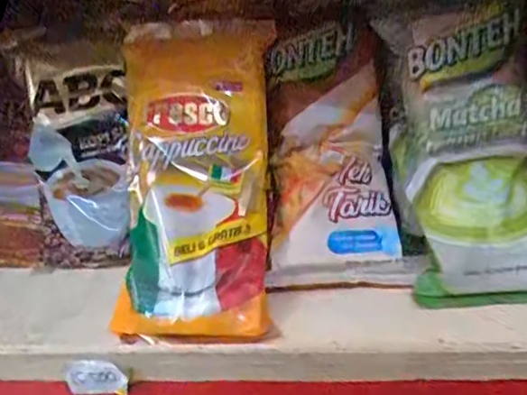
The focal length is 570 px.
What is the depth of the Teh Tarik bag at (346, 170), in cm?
49.5
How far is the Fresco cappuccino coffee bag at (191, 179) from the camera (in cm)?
47.0
